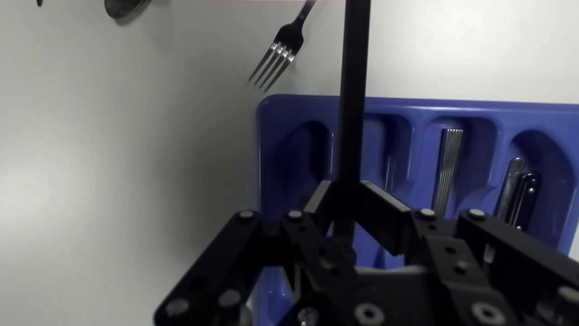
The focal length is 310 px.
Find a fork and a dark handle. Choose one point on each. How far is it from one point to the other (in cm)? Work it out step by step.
Fork: pixel (284, 48), depth ≈ 30.4 cm
Dark handle: pixel (300, 19), depth ≈ 29.5 cm
Offset across the image ≈ 2.9 cm
Depth offset = 30.4 - 29.5 = 0.9 cm
Total distance = √(offset across the image² + depth offset²) = √(2.9² + 0.9²) = 3.0 cm
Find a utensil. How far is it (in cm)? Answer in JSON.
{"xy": [451, 141], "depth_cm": 30.1}
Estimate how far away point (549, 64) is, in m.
0.275
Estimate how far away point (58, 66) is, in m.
0.344
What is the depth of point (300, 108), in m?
0.273
